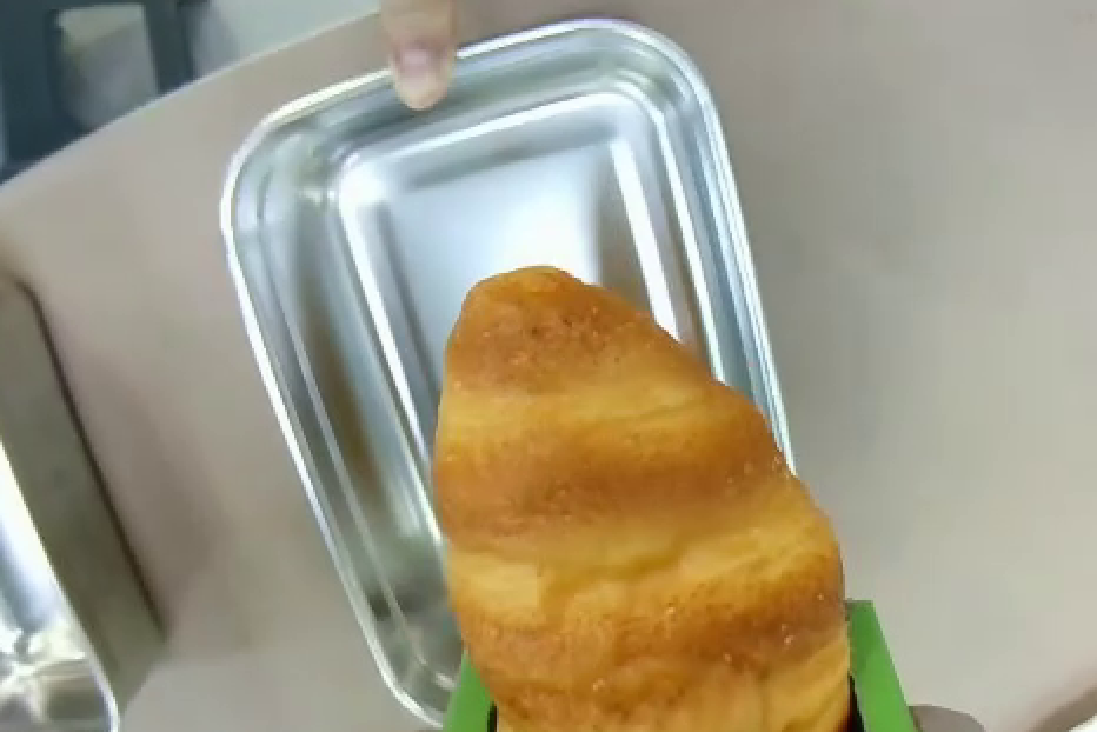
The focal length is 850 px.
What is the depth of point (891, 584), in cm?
28.4
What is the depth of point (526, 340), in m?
0.11
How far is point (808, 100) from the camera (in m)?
0.23
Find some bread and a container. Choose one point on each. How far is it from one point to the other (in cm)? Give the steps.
Bread: at (634, 615), depth ≈ 10.5 cm
Container: at (307, 213), depth ≈ 23.3 cm
Difference across the image ≈ 12.7 cm
Depth difference = 23.3 − 10.5 = 12.8 cm
Total distance = √(difference across the image² + depth difference²) = √(12.7² + 12.8²) = 18.0 cm
